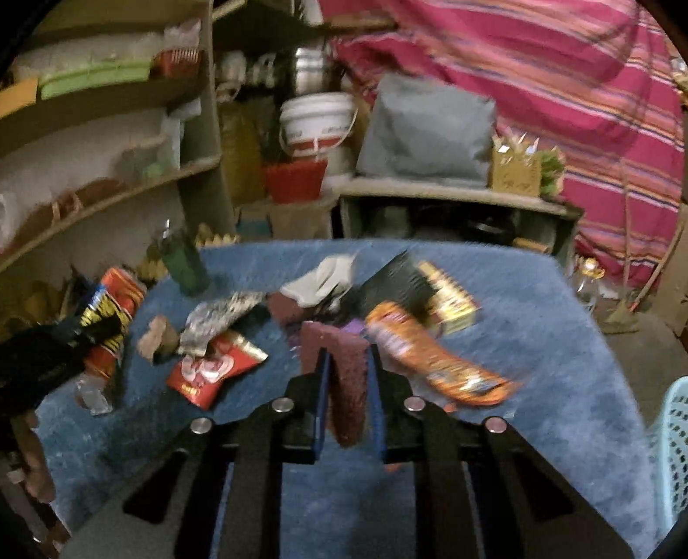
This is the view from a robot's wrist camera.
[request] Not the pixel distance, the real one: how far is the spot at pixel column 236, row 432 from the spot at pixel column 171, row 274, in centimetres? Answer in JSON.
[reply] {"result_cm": 36.2}
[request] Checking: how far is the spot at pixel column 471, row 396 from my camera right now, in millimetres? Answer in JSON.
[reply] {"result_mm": 180}
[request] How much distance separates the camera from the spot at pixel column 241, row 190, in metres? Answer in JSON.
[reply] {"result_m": 0.888}
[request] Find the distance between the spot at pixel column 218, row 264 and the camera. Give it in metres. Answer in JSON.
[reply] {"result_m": 0.467}
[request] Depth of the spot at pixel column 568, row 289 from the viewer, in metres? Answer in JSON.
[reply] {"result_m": 0.297}
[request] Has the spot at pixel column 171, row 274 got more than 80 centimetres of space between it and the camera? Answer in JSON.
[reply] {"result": false}
